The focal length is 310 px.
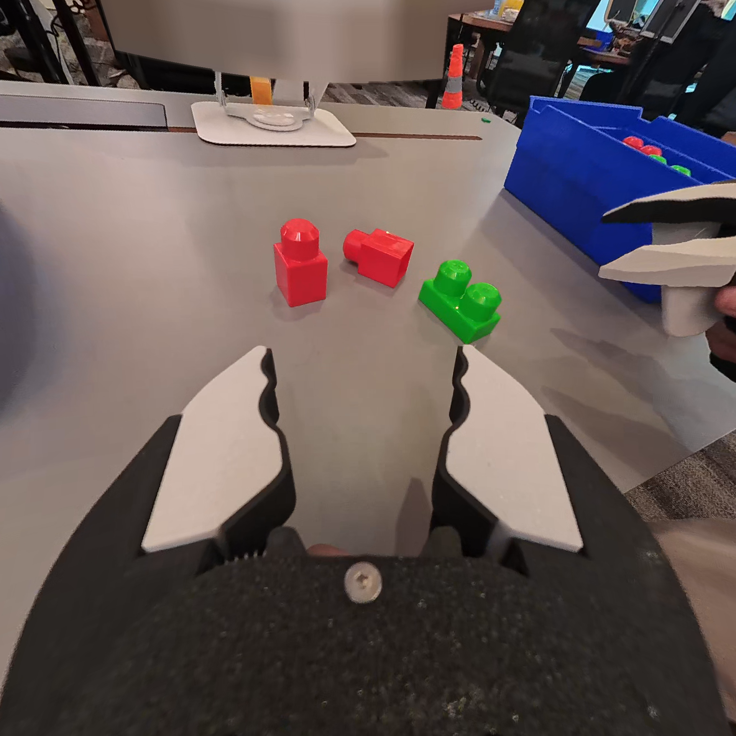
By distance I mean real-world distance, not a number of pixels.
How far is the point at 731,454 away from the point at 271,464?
1.750 meters

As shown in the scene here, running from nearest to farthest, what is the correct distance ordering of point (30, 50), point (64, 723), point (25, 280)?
point (64, 723) → point (25, 280) → point (30, 50)

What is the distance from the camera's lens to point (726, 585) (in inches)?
6.42

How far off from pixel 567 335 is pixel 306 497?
0.844 ft

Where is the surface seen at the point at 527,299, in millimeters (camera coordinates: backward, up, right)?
(-301, 67, 155)

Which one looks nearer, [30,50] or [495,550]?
[495,550]

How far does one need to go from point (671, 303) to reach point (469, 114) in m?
0.748

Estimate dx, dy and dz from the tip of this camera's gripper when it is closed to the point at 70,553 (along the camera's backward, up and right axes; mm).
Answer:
(87, -43, -53)

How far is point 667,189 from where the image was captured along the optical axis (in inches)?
11.05

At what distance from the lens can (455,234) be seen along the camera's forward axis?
35.7 centimetres

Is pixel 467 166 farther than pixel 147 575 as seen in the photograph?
Yes

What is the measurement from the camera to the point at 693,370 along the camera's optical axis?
271 millimetres

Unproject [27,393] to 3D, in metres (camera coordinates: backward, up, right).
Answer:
(-0.176, -0.015, -0.194)

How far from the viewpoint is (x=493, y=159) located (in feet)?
1.751

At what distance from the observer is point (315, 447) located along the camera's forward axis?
0.181 meters

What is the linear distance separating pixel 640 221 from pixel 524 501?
10.20 inches

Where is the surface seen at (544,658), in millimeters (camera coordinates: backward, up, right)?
(-41, -39, 24)

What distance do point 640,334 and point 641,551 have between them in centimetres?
31.9

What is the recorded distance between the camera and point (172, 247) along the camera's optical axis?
27.3 centimetres

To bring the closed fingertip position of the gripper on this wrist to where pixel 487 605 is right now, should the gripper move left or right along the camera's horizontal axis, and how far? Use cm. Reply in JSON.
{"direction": "right", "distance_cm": 1.9}

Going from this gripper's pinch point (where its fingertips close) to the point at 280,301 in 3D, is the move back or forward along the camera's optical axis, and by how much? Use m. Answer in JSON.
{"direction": "forward", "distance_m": 0.107}

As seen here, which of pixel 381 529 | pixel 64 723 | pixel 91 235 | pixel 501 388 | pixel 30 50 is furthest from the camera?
pixel 30 50

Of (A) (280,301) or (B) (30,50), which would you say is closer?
(A) (280,301)

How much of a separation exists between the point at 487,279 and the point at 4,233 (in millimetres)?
421

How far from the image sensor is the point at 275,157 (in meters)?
0.412

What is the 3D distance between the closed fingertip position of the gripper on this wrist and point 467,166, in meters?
0.500

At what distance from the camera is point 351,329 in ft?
0.798
